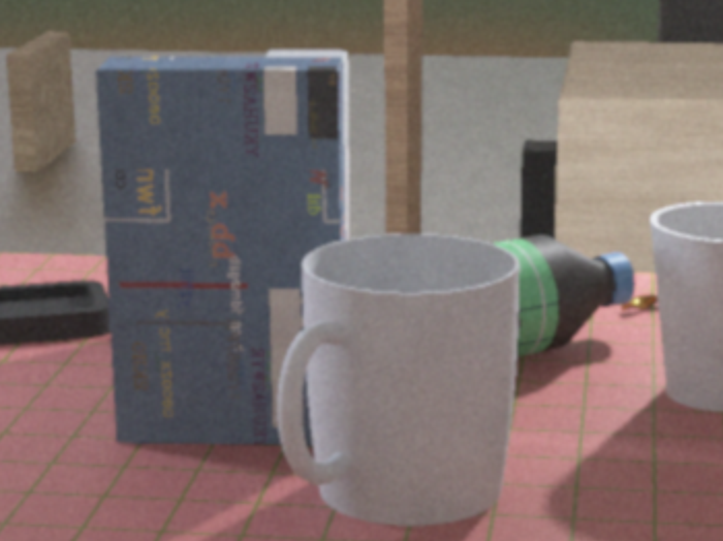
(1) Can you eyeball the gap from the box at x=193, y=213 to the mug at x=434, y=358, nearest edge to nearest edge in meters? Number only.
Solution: 0.014
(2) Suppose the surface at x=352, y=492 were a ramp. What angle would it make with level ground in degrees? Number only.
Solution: 83
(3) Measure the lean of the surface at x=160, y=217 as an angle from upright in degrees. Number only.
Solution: 0
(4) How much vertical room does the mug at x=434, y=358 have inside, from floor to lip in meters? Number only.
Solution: 0.108
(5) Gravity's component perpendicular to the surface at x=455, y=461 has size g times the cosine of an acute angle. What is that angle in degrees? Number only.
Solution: 85
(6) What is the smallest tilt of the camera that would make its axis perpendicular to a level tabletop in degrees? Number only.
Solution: 74
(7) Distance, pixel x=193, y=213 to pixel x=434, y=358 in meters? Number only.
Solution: 0.157
